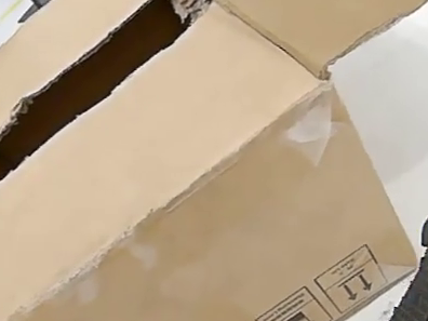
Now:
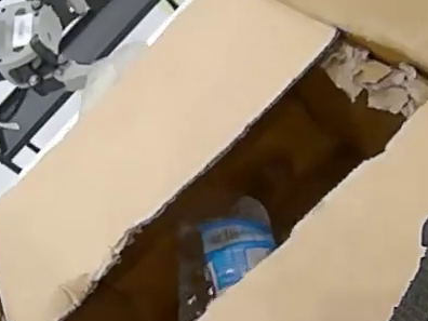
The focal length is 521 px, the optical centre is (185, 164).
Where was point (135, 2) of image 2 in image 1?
hidden
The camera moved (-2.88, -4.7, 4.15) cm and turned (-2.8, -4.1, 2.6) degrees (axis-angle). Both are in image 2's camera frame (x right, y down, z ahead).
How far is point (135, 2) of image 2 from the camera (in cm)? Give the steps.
In image 1: hidden, so can't triangulate
Estimated depth ≈ 157.1 cm
